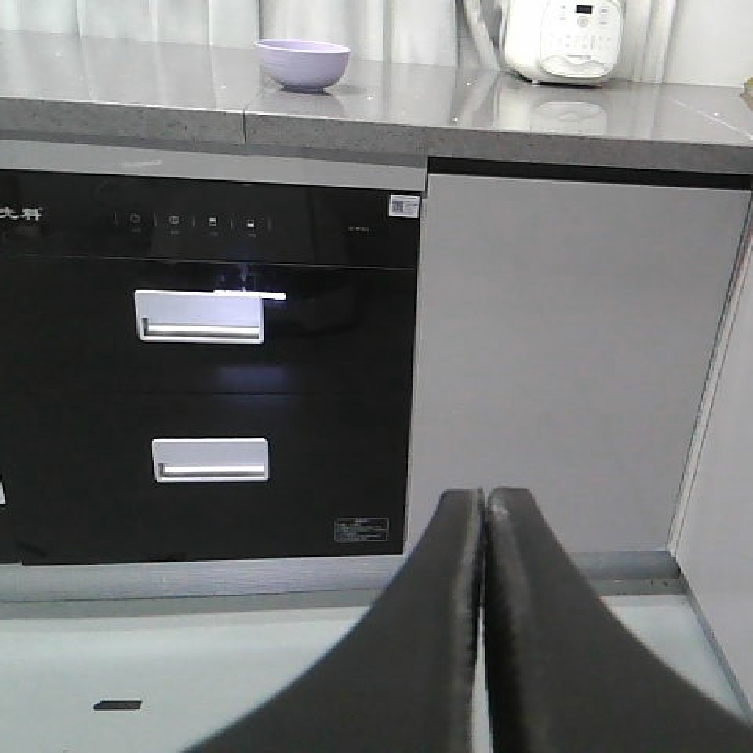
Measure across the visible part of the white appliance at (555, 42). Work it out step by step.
Actual size ≈ 22.8 cm
Edges: (502, 42), (620, 42)
Size in pixels = 620 - 502 = 118 px
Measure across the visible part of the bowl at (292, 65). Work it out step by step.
Actual size ≈ 11.7 cm
Edges: (261, 65), (345, 65)
Size in pixels = 345 - 261 = 84 px
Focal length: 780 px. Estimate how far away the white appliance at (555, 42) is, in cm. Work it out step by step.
Distance from the camera = focal length * actual size / size in pixels = 780 * 22.8 / 118 = 150.7 cm
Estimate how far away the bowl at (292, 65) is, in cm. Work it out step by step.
Distance from the camera = focal length * actual size / size in pixels = 780 * 11.7 / 84 = 108.6 cm
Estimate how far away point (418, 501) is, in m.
1.287
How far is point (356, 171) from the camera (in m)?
1.024
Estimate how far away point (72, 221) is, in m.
1.008
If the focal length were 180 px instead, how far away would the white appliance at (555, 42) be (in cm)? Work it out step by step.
Distance from the camera = focal length * actual size / size in pixels = 180 * 22.8 / 118 = 34.8 cm
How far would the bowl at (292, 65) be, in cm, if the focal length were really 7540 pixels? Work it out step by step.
Distance from the camera = focal length * actual size / size in pixels = 7540 * 11.7 / 84 = 1050.2 cm
